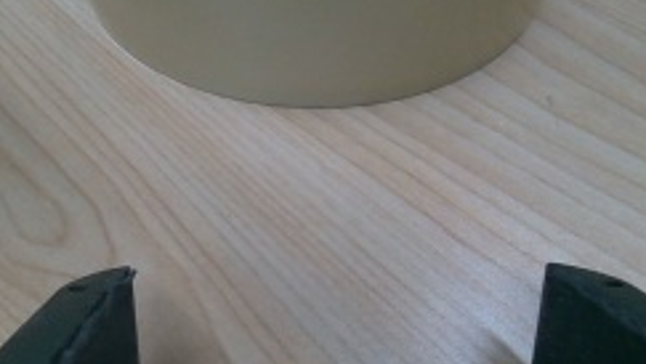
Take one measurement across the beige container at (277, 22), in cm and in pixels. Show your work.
Real size: about 10.5 cm
Edge pixels: (105, 23), (527, 23)
Size in the image = 527 - 105 = 422 px
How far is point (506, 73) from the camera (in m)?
0.143
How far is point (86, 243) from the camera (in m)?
0.119
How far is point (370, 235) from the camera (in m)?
0.120
